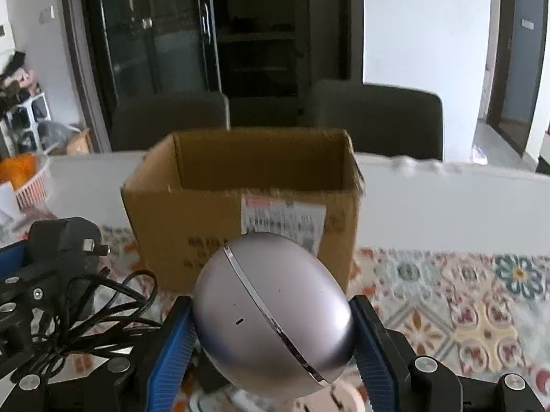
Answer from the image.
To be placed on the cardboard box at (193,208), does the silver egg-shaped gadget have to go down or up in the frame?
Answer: up
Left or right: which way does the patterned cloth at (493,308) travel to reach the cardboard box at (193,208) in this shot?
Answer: left
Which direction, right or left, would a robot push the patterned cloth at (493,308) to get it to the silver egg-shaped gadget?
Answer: left
